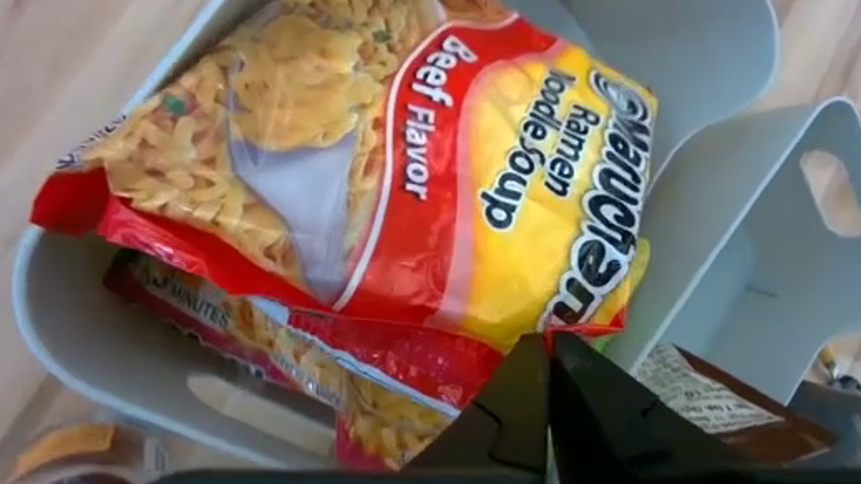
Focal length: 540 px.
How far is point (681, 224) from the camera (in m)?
0.203
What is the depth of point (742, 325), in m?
0.313
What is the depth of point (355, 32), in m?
0.118
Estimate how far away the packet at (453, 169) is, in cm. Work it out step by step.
Actual size ≈ 10.0 cm
Endpoints: (183, 73), (636, 234)
Apparent size = sqrt((636 - 183)^2 + (234 - 73)^2) = 481 px
Depth = focal length * actual size / apparent size = 540 * 10.0 / 481 = 11.2 cm
